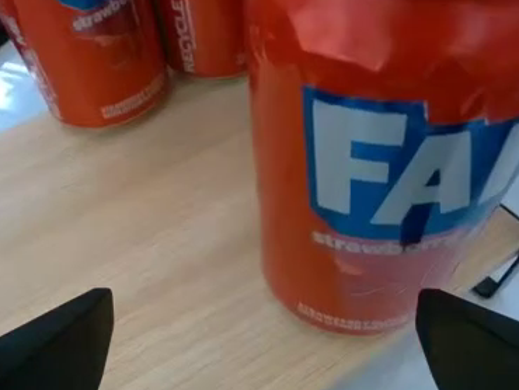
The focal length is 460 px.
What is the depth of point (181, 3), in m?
0.207
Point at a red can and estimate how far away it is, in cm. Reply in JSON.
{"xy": [77, 13], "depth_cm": 17.5}
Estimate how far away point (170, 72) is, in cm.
24.7
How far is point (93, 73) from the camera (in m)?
0.198
